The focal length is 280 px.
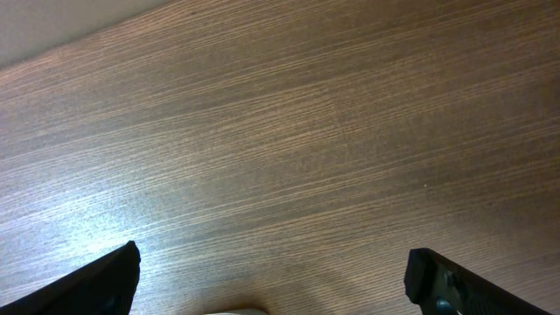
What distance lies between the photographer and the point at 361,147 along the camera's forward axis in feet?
0.84

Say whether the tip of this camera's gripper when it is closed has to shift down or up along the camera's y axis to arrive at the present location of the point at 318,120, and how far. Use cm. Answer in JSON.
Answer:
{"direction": "up", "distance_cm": 6.9}

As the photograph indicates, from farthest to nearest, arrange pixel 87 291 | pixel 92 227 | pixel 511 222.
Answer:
pixel 92 227 > pixel 511 222 > pixel 87 291

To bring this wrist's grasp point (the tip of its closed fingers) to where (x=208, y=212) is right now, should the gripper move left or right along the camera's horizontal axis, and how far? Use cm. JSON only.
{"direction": "left", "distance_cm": 6.4}

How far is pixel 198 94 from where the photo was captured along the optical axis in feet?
0.93

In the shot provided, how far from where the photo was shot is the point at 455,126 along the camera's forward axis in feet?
0.82

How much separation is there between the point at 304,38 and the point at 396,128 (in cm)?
12.3

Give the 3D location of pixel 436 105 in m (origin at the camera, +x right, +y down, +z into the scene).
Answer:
(0.143, -0.046, 0.254)

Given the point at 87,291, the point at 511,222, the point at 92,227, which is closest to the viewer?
the point at 87,291

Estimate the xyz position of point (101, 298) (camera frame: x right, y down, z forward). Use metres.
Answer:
(-0.047, 0.038, 0.075)

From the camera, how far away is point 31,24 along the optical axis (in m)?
0.31

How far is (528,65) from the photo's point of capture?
0.25 m

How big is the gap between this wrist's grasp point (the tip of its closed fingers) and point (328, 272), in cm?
17.3

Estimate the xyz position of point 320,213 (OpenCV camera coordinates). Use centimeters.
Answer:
(3.9, 5.1, 25.5)

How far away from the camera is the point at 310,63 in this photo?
27.2cm

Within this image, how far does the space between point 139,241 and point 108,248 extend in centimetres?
3.4

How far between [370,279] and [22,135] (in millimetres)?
381

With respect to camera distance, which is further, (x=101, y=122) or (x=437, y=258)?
(x=101, y=122)

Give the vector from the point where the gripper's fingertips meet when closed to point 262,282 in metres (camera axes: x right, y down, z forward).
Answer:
(-0.013, 0.078, 0.159)

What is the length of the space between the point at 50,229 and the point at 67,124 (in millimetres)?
109

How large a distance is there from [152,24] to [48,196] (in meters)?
0.21

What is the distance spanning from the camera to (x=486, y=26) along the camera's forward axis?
10.10 inches

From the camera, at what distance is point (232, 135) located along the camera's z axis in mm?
273

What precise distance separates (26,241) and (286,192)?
27.1cm

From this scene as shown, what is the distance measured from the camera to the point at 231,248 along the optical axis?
10.26 inches

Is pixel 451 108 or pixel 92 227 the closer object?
pixel 451 108

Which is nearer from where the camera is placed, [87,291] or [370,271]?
[87,291]
